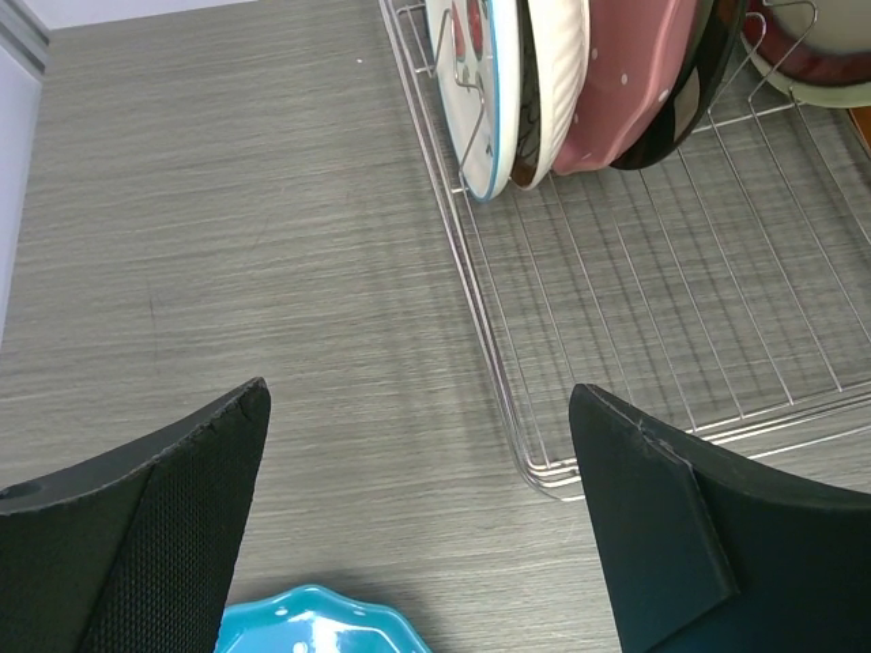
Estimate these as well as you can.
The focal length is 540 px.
Operator: Are the gripper fingertips closer than 10 centimetres to the plate near <306, 619>?
Robot: Nope.
